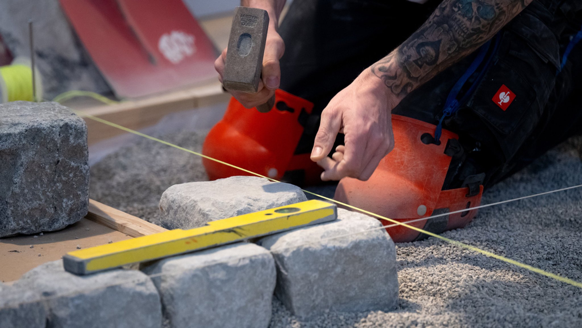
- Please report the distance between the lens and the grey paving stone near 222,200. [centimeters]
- ~111 centimeters
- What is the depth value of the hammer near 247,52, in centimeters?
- ~115 centimeters
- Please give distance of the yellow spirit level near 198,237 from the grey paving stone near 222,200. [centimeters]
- ~14 centimeters
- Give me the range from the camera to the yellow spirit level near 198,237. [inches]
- ~39 inches
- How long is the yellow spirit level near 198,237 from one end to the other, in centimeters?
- ~32 centimeters
